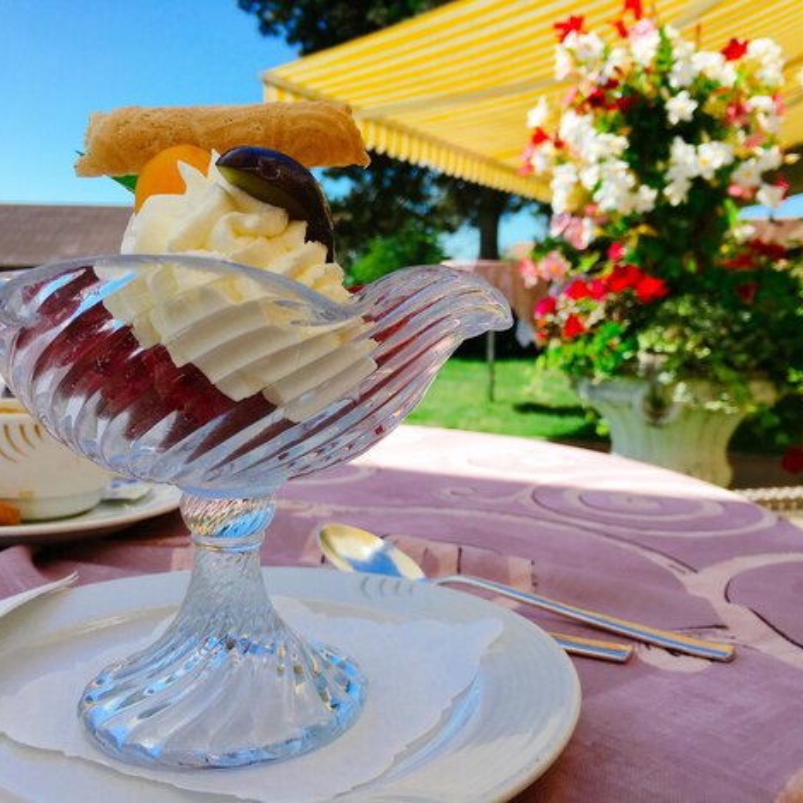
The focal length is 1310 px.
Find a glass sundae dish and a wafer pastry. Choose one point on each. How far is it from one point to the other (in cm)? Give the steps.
Glass sundae dish: pixel (228, 451), depth: about 40.6 cm
Wafer pastry: pixel (222, 132), depth: about 46.7 cm
Gap across the image: about 11.2 cm
Depth gap = 46.7 - 40.6 = 6.1 cm
Straight-line distance = sqrt(gap across the image^2 + depth gap^2) = sqrt(11.2^2 + 6.1^2) = 12.8 cm
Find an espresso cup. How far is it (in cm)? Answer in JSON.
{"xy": [19, 462], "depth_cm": 57.8}
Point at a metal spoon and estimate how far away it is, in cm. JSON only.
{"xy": [402, 564], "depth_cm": 54.1}
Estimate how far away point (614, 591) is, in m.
0.52
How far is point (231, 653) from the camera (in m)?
0.42
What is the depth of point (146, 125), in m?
0.47
